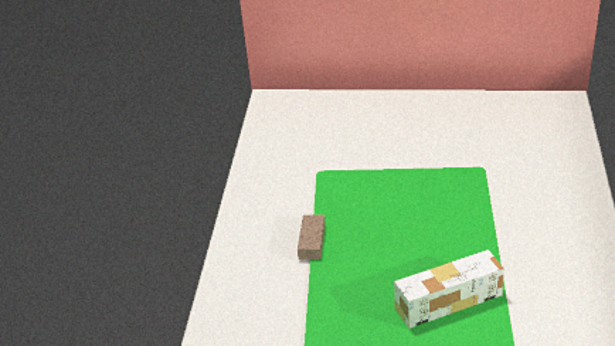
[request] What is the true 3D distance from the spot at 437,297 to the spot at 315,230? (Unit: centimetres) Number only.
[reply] 19.9
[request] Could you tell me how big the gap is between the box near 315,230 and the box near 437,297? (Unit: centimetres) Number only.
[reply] 12.3
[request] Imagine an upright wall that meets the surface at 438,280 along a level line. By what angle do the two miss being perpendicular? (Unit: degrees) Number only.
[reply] 0
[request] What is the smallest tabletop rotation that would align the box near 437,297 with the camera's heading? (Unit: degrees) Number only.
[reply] 72
